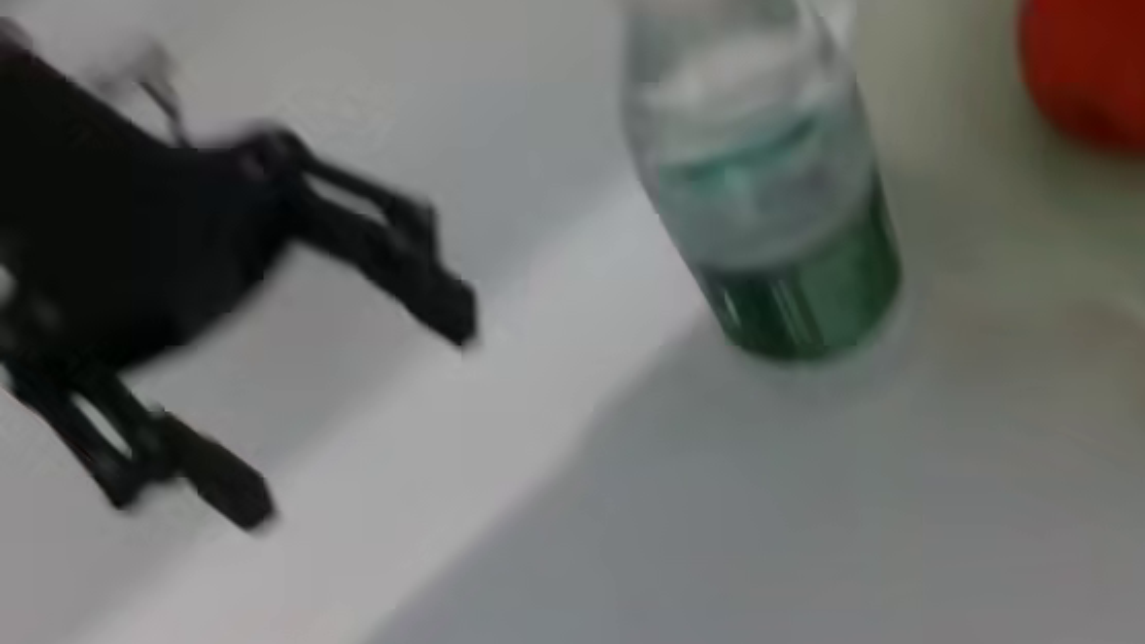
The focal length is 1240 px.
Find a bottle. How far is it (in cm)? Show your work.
Pixel: (744, 110)
Edge pixels: (639, 171), (867, 119)
Apparent size = sqrt((867 - 639)^2 + (171 - 119)^2) = 234 px
Actual size ≈ 5.9 cm
Distance from the camera = focal length * actual size / apparent size = 1240 * 5.9 / 234 = 31.3 cm
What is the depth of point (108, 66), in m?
0.604
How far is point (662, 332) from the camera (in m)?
0.422
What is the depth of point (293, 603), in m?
0.416
